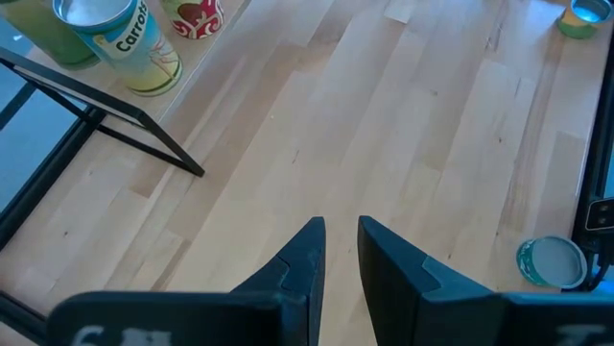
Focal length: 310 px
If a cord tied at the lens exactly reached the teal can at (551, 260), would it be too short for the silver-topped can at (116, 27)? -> no
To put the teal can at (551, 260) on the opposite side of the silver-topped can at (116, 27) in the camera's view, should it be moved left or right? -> left
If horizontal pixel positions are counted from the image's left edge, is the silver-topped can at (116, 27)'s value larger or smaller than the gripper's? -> smaller
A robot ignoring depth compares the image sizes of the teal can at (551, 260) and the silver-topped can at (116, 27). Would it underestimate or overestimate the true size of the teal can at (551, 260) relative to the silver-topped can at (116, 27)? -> underestimate
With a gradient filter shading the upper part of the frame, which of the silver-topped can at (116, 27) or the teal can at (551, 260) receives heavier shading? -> the silver-topped can
